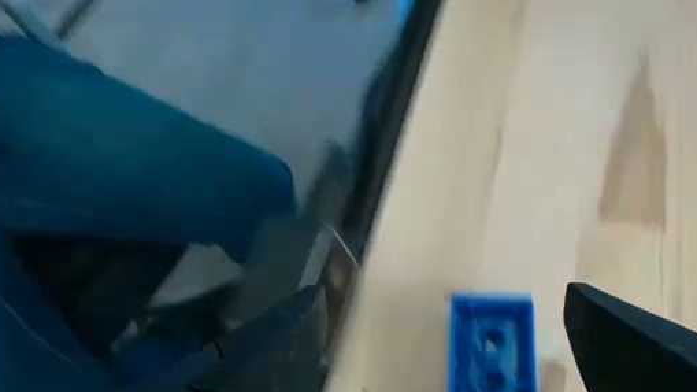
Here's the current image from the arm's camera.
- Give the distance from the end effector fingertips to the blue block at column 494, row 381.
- 65 mm
